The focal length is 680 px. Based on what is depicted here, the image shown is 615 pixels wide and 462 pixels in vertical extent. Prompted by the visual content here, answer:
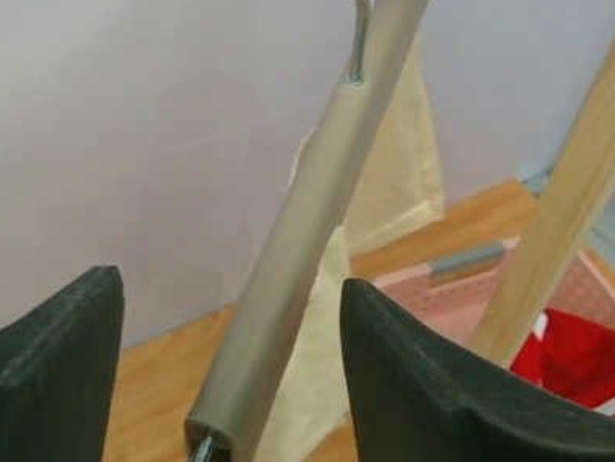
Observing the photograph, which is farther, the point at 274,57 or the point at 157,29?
the point at 274,57

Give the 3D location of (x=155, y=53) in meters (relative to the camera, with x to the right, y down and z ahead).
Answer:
(-0.100, -0.116, 0.433)

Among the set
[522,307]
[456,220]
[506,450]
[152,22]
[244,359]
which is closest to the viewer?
[506,450]

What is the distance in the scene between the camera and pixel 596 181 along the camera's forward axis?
0.293 m

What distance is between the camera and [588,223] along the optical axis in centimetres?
31.4

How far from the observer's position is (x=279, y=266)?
0.152m

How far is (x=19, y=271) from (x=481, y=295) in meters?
0.444

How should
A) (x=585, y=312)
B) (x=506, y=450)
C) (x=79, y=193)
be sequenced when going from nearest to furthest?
1. (x=506, y=450)
2. (x=79, y=193)
3. (x=585, y=312)

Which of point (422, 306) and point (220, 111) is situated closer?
point (220, 111)

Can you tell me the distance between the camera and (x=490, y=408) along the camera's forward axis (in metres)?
0.082

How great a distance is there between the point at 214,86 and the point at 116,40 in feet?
0.296

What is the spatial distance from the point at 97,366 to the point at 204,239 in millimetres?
470

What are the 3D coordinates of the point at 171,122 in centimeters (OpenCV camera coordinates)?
(-9.9, -7.8, 48.2)

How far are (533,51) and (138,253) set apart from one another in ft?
1.386

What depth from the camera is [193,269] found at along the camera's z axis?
0.623 meters

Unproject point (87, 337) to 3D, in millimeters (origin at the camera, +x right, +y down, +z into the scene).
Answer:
(-41, 20, 124)

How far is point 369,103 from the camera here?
17.5 centimetres

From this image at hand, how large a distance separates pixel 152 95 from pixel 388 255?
375mm

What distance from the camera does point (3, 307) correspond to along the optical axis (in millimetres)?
520

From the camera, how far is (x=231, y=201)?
585 millimetres

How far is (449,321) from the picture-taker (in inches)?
27.71

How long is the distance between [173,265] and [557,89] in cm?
45.2

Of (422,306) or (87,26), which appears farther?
(422,306)
